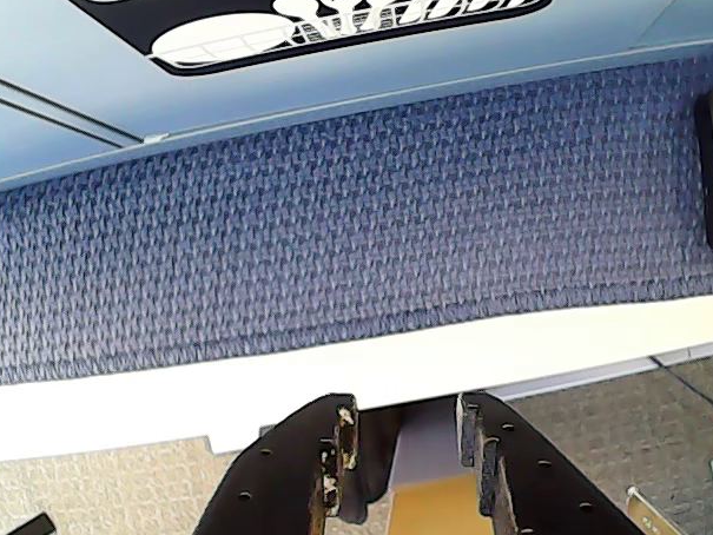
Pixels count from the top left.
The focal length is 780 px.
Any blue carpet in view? yes
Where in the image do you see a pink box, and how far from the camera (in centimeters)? The camera can't see the pink box from here.
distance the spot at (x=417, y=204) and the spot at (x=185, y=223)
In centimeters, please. Roughly 9.9 cm in a straight line.
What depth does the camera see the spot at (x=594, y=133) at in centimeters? Roughly 30.7 cm from the viewpoint.
